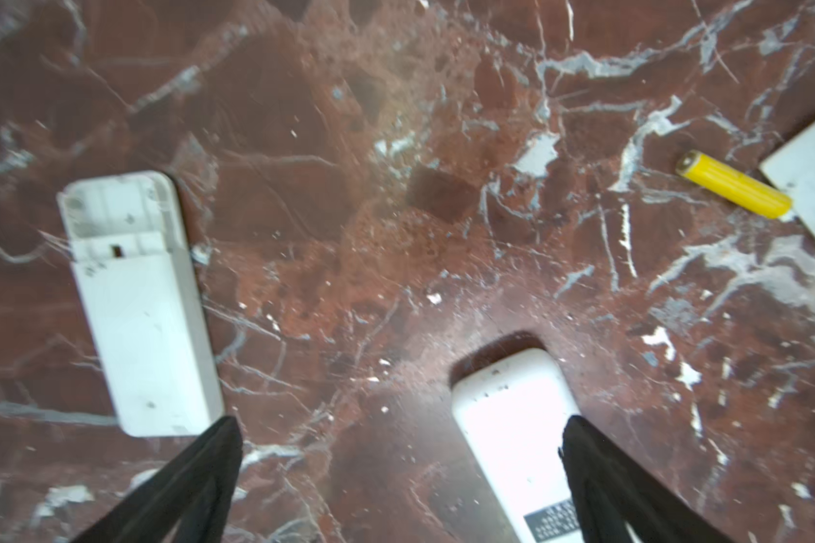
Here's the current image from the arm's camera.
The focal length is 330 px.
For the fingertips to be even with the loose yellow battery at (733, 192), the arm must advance 69 millimetres.
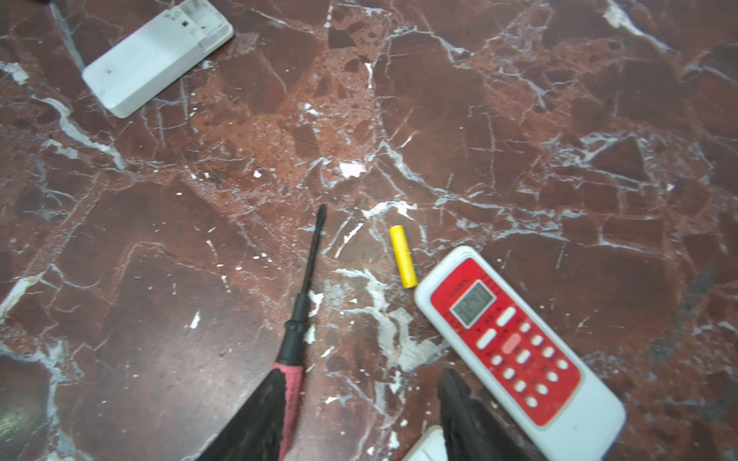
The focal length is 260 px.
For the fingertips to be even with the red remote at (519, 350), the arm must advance 52 millimetres.
